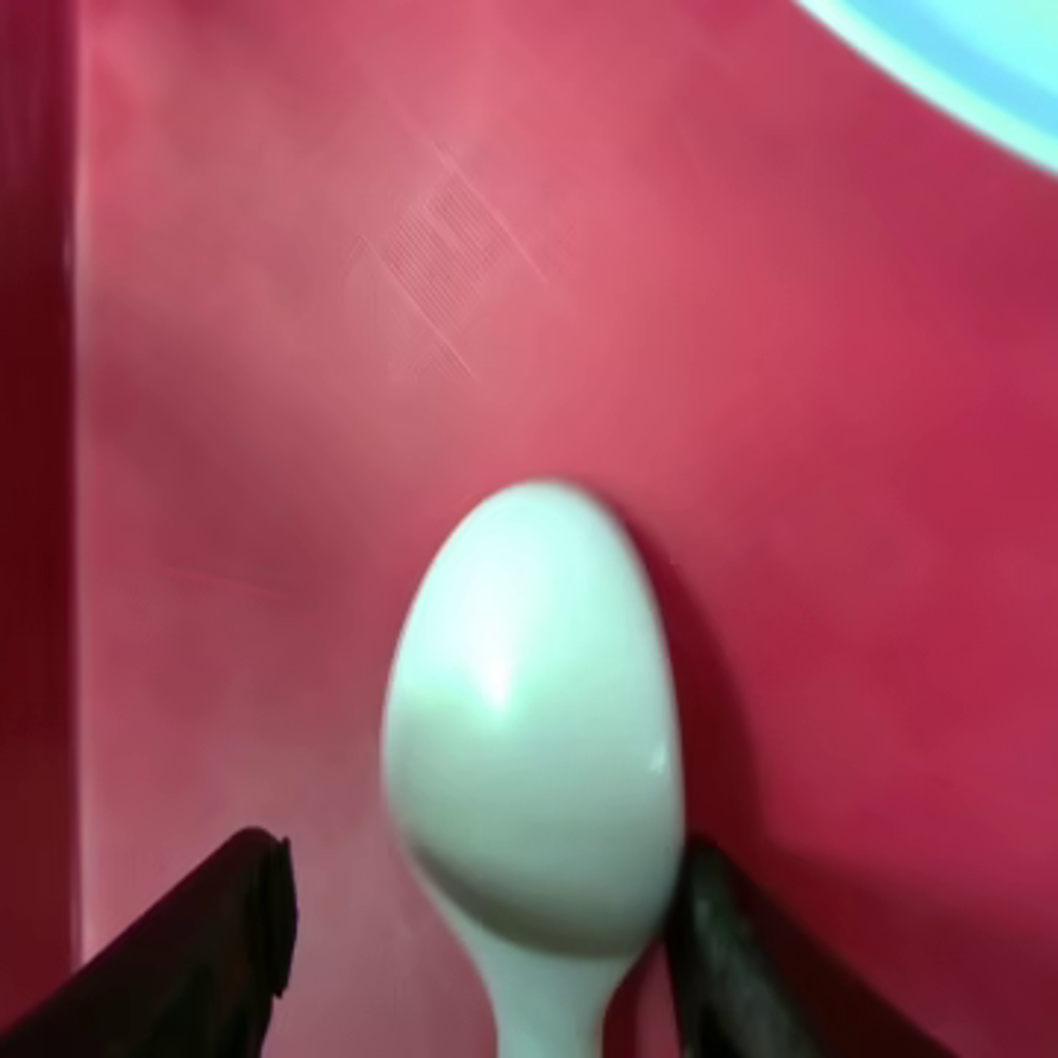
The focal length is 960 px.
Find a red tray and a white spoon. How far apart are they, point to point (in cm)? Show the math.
Red tray: at (360, 260), depth: about 10.8 cm
White spoon: at (530, 706), depth: about 8.7 cm
Difference in the image plane: about 5.0 cm
Depth difference = 10.8 - 8.7 = 2.1 cm
Total distance = sqrt(difference in the image plane^2 + depth difference^2) = sqrt(5.0^2 + 2.1^2) = 5.4 cm
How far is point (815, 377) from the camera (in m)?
0.087
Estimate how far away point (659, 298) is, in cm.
9.3
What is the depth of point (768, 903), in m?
0.075
